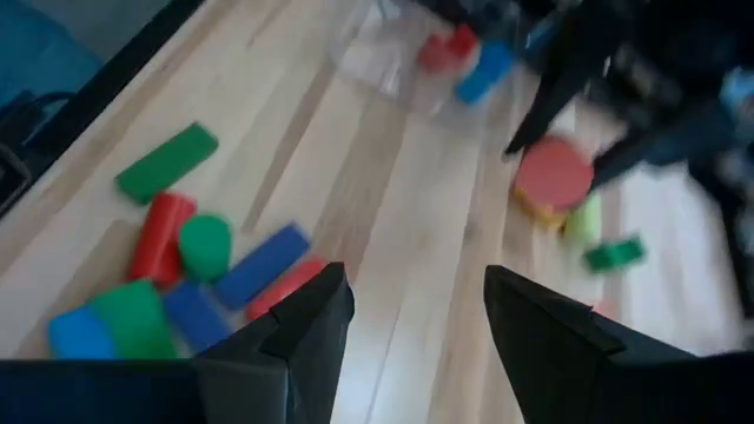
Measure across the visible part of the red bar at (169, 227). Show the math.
Physical size ~ 6.0 cm
Edges: (153, 281), (180, 195)
Apparent size = sqrt((180 - 153)**2 + (281 - 195)**2) = 90 px
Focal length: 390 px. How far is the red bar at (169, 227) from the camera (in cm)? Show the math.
Depth = focal length * physical size / apparent size = 390 * 6.0 / 90 = 26.0 cm
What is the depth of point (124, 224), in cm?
26.7
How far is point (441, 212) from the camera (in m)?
0.375
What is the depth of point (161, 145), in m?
0.284
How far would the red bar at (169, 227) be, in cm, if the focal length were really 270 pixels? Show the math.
Depth = focal length * physical size / apparent size = 270 * 6.0 / 90 = 18.0 cm
